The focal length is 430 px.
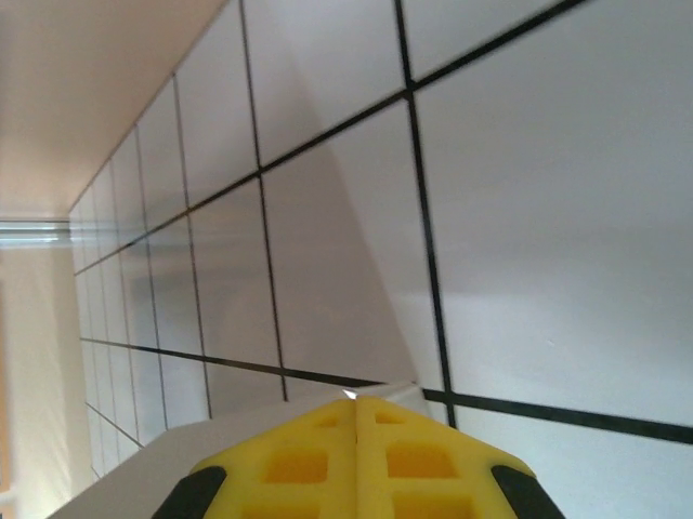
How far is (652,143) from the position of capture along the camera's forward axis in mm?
90

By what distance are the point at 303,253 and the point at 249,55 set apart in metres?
0.11

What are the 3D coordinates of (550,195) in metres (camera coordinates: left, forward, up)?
(-0.052, 0.107, 0.017)

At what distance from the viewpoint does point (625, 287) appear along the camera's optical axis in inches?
3.78

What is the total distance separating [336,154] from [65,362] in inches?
30.61

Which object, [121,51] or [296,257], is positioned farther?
[121,51]

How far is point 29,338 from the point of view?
0.71 m

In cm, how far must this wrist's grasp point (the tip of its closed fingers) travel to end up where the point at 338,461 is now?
2.9

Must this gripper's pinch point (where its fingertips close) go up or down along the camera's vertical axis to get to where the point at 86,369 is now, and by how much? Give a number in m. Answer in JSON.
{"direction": "down", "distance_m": 0.128}

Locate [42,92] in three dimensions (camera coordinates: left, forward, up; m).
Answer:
(0.218, 0.304, 0.123)

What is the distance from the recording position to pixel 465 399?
0.429 feet

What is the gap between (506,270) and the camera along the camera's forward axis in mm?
118

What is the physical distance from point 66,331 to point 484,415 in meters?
0.82

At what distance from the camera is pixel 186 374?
315mm

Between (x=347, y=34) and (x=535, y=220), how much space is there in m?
0.10

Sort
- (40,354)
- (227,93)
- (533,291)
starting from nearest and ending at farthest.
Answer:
(533,291)
(227,93)
(40,354)

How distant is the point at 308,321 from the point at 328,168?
2.67 inches

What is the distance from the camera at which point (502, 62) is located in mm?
114

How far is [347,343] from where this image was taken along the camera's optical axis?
172 millimetres

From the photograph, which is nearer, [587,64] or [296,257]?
[587,64]

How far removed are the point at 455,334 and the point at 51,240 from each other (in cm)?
81.1

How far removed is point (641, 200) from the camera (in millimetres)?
93

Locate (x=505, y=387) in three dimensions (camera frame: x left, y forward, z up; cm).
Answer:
(-4.5, 12.0, -3.5)

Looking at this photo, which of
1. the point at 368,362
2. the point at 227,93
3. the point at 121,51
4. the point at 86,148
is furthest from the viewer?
the point at 86,148

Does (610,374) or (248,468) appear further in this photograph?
(610,374)

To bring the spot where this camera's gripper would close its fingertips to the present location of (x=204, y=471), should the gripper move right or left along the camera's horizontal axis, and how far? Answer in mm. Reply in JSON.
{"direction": "left", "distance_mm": 23}

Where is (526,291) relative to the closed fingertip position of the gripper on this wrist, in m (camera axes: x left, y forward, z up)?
(-0.046, 0.021, 0.027)
